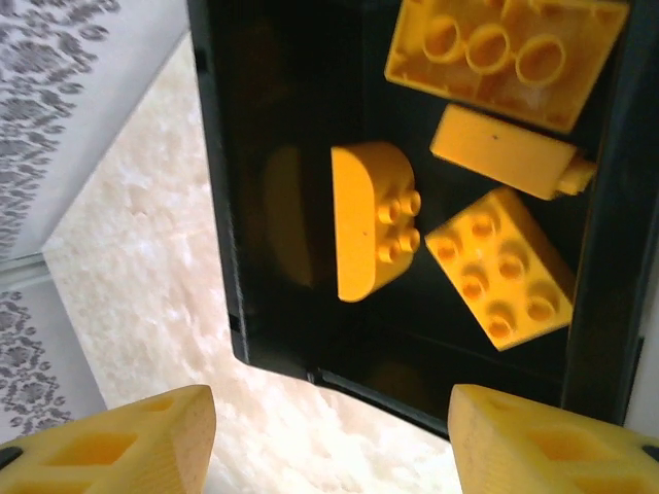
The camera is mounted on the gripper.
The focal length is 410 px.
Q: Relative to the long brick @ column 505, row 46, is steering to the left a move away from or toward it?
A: Away from.
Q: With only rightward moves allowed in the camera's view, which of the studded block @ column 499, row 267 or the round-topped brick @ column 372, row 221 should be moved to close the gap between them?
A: The round-topped brick.
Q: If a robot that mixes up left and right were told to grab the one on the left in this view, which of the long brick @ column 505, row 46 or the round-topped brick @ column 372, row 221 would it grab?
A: The long brick.
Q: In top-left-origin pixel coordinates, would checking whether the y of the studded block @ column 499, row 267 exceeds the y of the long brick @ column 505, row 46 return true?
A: Yes.
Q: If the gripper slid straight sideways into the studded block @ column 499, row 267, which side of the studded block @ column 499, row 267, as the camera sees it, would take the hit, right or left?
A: Left.
